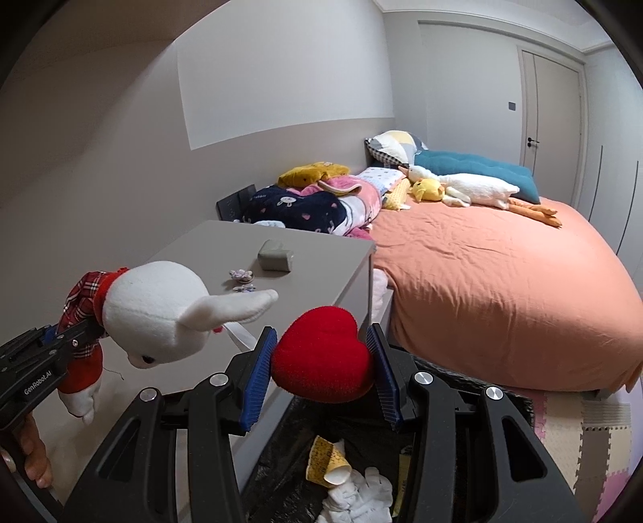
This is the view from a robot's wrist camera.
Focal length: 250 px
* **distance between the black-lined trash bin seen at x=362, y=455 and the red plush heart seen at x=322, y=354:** 43 centimeters.
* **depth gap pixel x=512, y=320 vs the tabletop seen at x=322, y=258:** 22 centimeters.
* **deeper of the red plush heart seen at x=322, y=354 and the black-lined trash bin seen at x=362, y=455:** The black-lined trash bin.
